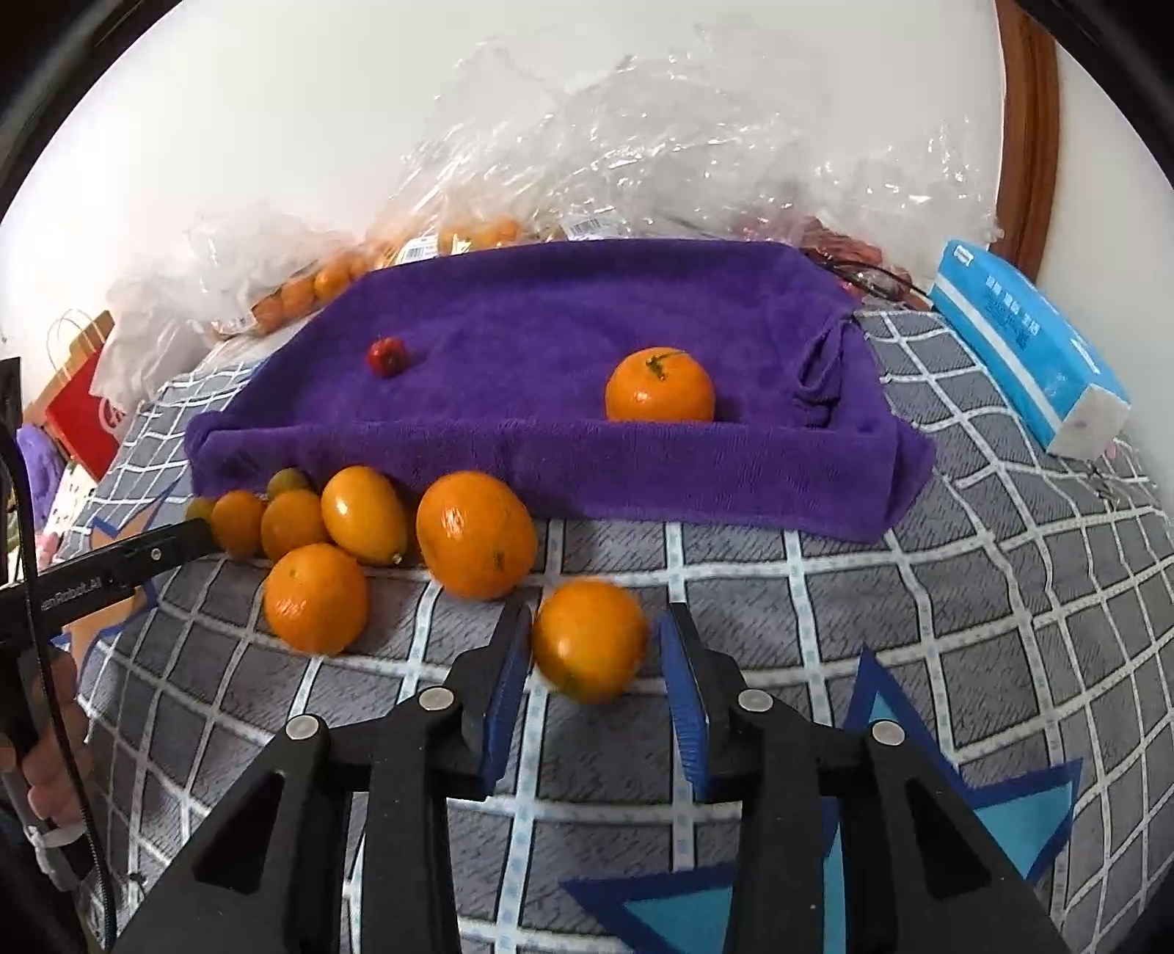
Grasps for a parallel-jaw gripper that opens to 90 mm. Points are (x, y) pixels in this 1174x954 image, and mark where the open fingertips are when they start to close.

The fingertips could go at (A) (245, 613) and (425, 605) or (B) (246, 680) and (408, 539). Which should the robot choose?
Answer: A

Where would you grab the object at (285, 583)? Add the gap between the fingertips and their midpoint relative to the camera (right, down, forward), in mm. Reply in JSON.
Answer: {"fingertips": [[251, 610], [415, 602]], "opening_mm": 80, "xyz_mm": [-98, 39, 138]}

